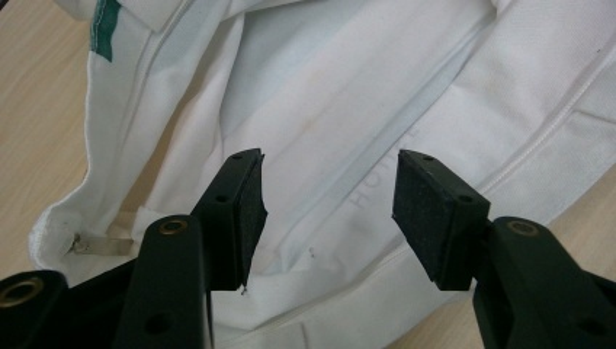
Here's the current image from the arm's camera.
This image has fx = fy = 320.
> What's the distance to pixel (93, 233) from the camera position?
14.0 centimeters.
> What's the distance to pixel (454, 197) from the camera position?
7.8 centimeters.
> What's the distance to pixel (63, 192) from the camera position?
23.6 centimeters.
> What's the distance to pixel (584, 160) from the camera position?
12.7 centimeters.
